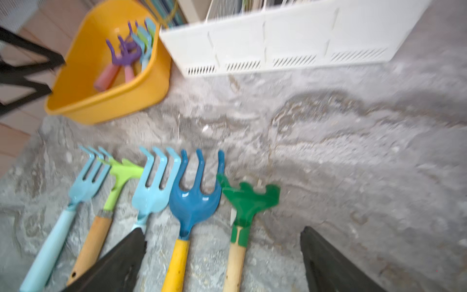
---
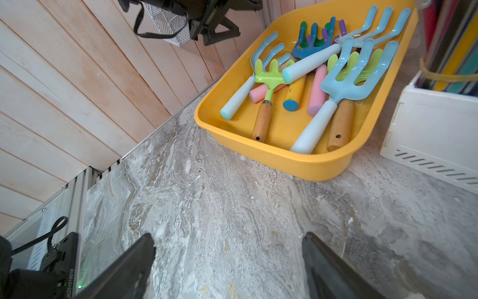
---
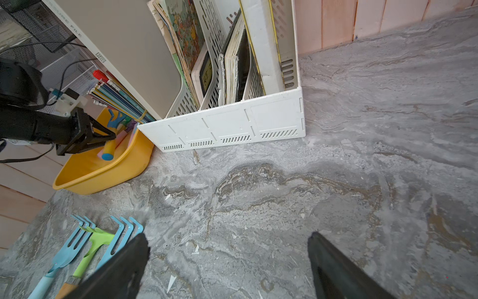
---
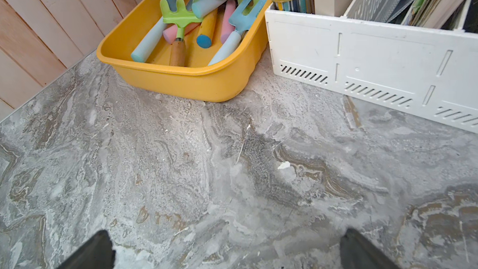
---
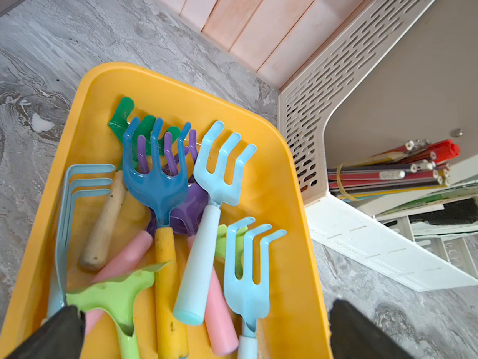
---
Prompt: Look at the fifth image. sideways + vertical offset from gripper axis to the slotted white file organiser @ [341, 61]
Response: right: 19.8 cm / up: 4.5 cm

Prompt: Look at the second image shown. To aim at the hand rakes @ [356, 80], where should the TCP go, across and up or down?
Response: right: 18.2 cm / up: 6.1 cm

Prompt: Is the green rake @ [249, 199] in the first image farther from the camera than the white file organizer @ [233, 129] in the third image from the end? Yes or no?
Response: no

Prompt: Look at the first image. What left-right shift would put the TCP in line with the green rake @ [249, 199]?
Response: right: 3.0 cm

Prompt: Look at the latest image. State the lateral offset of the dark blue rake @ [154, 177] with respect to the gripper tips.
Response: left: 4.5 cm

